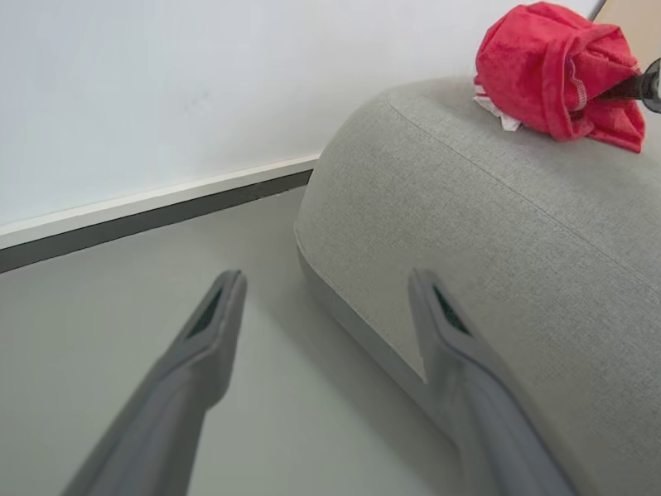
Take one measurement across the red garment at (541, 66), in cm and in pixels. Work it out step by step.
True span ≈ 15.6 cm
Edges: (480, 44), (634, 100)
Span in pixels = √((634 − 480)² + (100 − 44)²) = 164 px
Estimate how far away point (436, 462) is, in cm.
49.2
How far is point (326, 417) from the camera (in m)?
0.500
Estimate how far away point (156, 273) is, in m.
0.587
